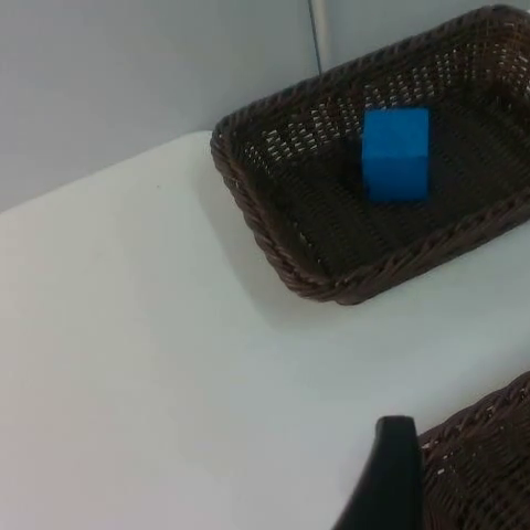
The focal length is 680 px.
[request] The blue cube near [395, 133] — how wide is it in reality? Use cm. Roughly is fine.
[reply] 5 cm.
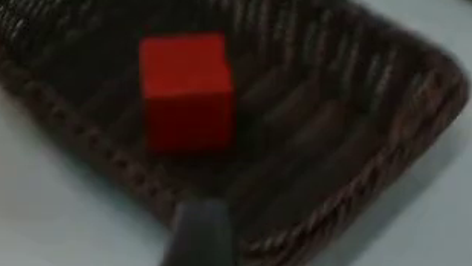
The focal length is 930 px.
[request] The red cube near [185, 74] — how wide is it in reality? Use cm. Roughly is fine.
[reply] 5 cm.
